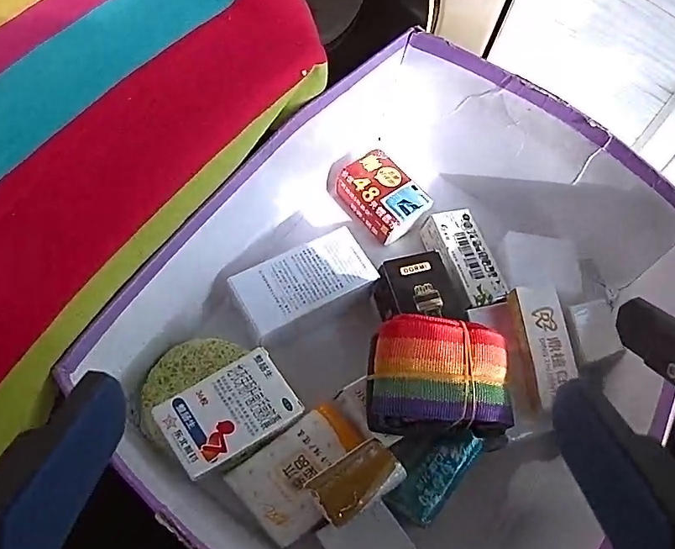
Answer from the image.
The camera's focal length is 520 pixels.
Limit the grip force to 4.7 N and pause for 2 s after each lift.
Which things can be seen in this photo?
Small cartons, a rolled strap, a green sponge-like disc, a large box, striped fabric, gripper fingers
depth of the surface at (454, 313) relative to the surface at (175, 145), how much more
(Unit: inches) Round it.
Looks like 4 in.
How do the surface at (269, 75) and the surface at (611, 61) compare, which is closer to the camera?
The surface at (269, 75) is closest.
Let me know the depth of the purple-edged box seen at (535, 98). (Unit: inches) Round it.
12 in from the camera.
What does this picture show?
A gripper's view into a white box with purple edges, holding small cartons, a rainbow strap and other little items, beside a brightly striped fabric.
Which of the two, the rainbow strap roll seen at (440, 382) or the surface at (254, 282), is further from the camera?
The surface at (254, 282) is further.
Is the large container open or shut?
It is open at the top.
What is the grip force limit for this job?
4.7 N
